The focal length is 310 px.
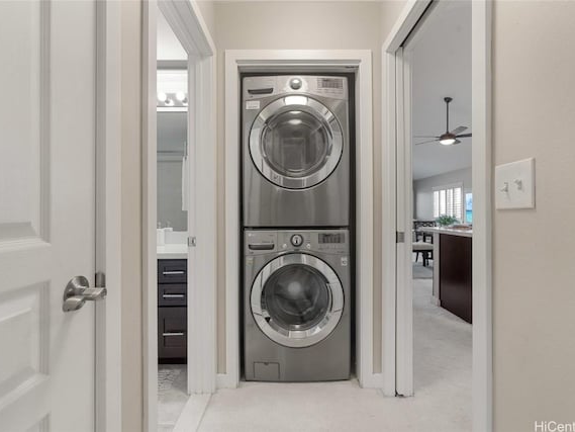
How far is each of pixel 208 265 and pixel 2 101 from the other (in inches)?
53.7

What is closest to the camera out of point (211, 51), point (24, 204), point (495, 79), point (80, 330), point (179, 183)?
point (24, 204)

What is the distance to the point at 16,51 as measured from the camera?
1.88 feet

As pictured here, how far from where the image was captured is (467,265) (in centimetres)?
307

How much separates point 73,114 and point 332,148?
1533 mm

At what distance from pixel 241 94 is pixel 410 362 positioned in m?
1.97

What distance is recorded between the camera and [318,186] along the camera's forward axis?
2.01 m

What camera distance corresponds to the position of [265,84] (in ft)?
6.58

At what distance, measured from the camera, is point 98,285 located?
785 millimetres

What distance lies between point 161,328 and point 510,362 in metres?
2.01

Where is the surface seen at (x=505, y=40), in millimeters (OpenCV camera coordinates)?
(592, -474, 834)

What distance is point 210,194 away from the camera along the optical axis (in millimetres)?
1840

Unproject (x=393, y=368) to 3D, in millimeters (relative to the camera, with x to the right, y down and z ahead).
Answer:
(629, 902, 1839)

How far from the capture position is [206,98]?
6.05 feet

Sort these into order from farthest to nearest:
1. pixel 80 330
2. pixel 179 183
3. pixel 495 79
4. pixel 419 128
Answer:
pixel 419 128, pixel 179 183, pixel 495 79, pixel 80 330

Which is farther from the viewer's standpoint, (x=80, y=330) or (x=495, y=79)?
(x=495, y=79)

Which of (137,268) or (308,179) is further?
(308,179)

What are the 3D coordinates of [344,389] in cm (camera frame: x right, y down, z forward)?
(35, 107, 193)

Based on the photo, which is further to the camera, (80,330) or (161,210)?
(161,210)

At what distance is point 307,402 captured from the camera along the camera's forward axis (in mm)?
1806

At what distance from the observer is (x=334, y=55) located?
193cm

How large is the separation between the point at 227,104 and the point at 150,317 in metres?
1.37

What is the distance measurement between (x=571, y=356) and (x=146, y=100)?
50.7 inches
